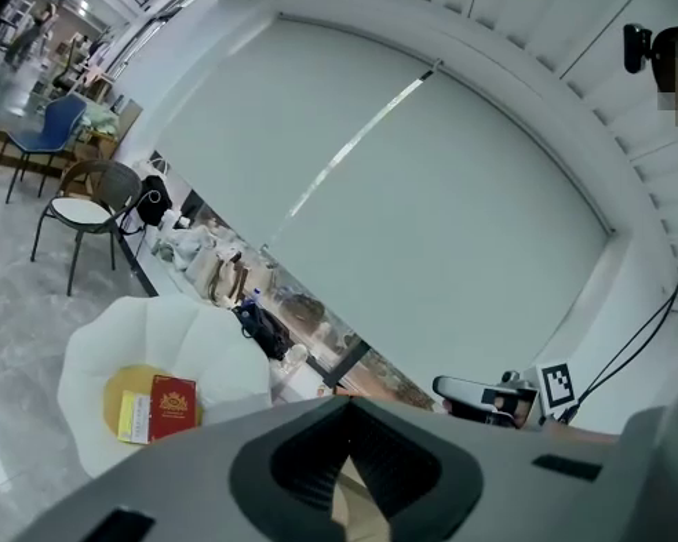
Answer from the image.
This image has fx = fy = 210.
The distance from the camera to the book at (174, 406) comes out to 56.1 centimeters.
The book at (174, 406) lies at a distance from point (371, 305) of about 100.9 centimeters.
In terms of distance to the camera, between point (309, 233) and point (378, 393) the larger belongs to point (378, 393).
